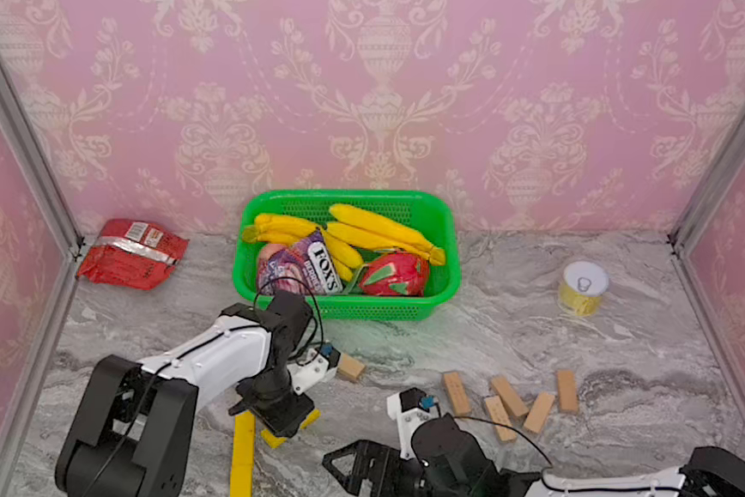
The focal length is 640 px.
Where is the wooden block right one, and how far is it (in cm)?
(457, 394), 100.1 cm
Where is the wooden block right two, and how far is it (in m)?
(513, 404), 0.991 m
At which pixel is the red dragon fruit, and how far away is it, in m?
(399, 272), 1.058 m
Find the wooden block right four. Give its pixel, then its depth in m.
(567, 378), 1.031 m
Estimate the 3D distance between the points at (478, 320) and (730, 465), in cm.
62.3
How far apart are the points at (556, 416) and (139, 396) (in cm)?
67.0
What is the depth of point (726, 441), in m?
0.960
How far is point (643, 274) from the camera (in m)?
1.177
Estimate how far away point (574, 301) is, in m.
1.088
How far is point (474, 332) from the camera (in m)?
1.096
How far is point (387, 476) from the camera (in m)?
0.766
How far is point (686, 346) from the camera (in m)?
1.076
